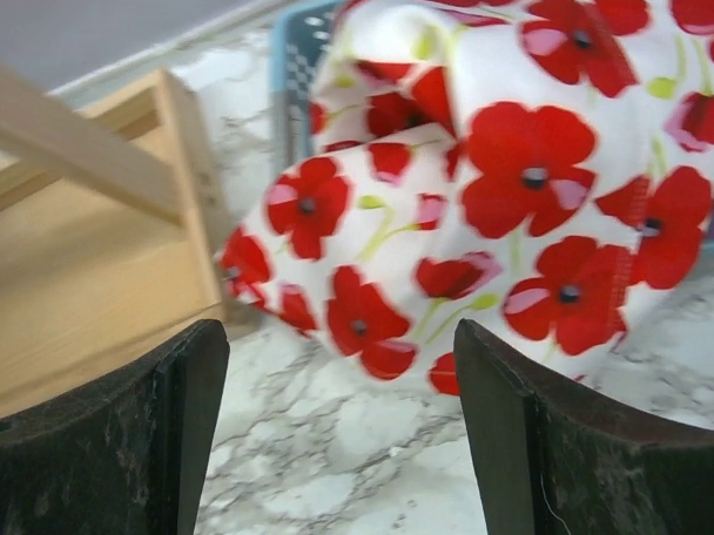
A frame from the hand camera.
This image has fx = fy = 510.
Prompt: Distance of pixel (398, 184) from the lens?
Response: Approx. 25.7 cm.

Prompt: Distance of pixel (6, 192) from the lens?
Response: Approx. 50.2 cm.

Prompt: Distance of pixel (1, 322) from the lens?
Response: Approx. 49.4 cm.

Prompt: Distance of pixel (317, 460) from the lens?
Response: Approx. 38.2 cm.

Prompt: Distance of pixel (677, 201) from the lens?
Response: Approx. 22.2 cm.

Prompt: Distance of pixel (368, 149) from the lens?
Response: Approx. 27.2 cm.

